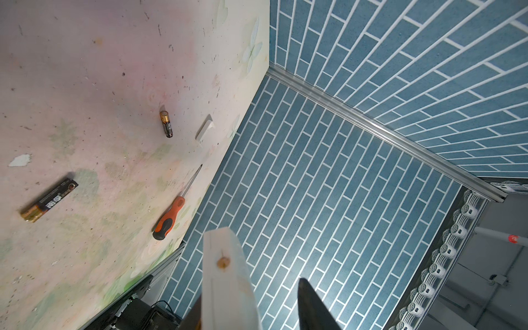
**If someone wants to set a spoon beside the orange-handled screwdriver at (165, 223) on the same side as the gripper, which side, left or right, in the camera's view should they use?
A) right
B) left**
A

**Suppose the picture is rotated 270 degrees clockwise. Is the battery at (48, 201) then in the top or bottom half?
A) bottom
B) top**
A

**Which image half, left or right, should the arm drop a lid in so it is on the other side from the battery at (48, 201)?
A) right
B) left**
A

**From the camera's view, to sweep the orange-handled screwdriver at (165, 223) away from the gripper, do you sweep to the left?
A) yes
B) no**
A

